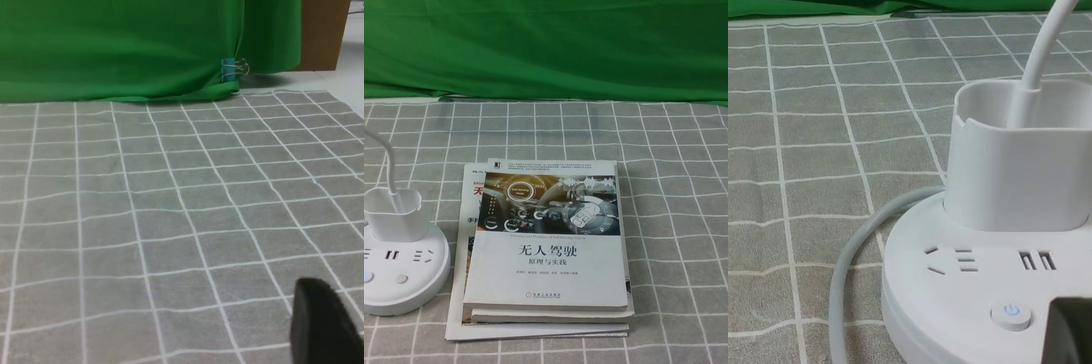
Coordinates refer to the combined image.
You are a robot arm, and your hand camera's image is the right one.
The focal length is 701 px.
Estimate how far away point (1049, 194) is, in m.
0.32
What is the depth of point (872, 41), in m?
0.58
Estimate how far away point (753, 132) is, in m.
0.46
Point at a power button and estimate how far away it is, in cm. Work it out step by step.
Location: (1010, 315)
Edge pixels: (992, 308), (1029, 323)
Size in pixels = sqrt((1029 - 992)**2 + (323 - 308)**2) = 40 px
True size ~ 1.6 cm
Distance = focal length * true size / size in pixels = 701 * 1.6 / 40 = 28.0 cm
